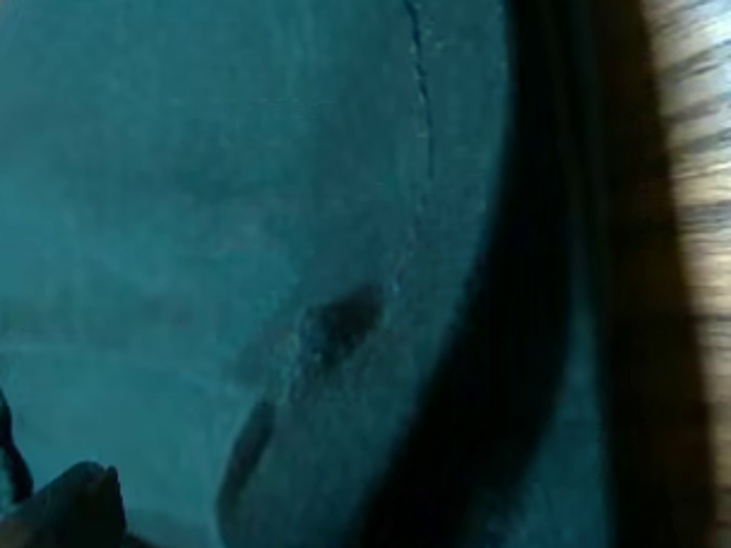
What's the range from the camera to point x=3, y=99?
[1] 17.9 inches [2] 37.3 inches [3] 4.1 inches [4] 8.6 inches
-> 4
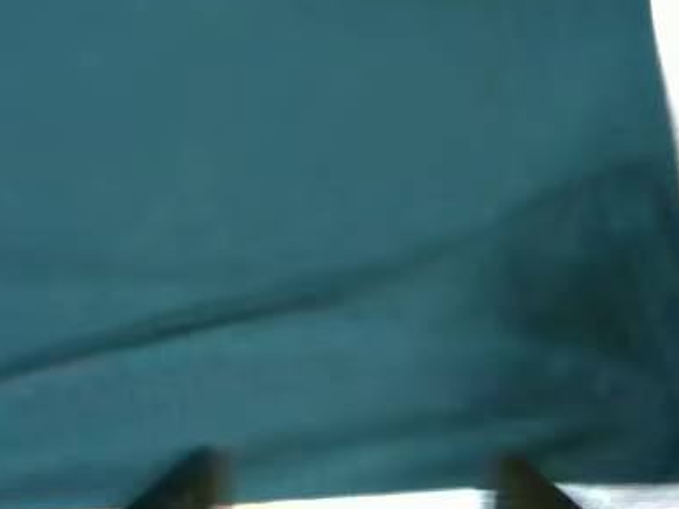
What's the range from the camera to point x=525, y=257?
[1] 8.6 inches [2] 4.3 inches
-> 1
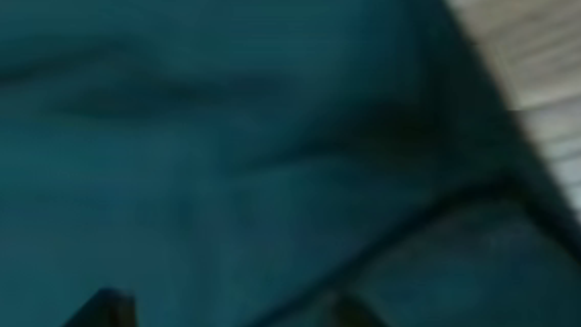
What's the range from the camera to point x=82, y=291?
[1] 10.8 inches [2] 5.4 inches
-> 1
